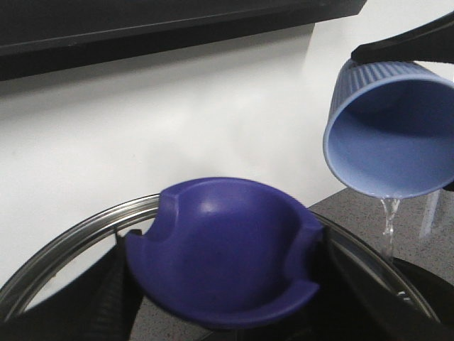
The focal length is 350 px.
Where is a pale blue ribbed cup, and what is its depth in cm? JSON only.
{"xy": [388, 138], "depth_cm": 26.4}
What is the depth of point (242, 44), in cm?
41.1
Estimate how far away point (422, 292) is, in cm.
25.3
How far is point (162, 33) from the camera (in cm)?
29.1
